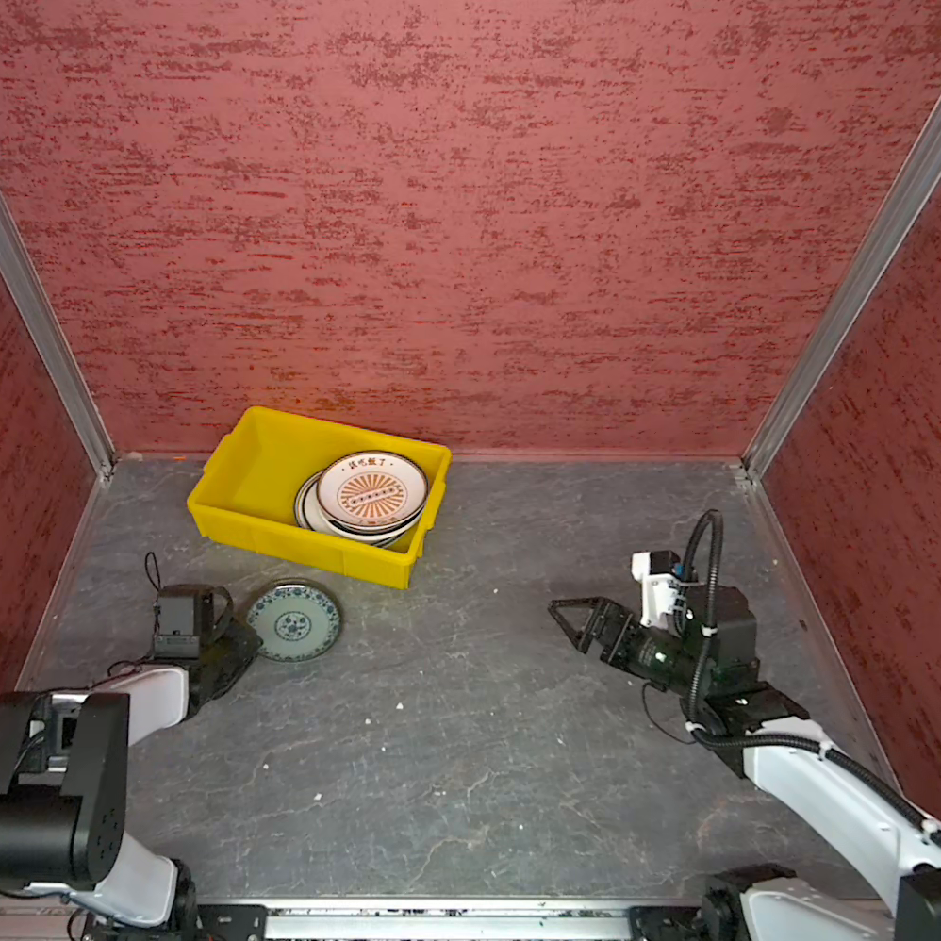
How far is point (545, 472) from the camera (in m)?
1.240
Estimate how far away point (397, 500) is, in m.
1.097
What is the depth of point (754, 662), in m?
0.666
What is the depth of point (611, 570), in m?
1.100
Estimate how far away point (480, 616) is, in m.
1.041
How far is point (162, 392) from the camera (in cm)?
117.6
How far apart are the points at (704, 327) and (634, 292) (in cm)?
14.5
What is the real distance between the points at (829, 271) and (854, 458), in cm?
28.1
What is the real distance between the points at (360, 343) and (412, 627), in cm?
45.6
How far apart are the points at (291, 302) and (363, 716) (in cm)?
61.6
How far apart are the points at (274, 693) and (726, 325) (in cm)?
88.9
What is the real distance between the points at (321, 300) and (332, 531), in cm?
35.2
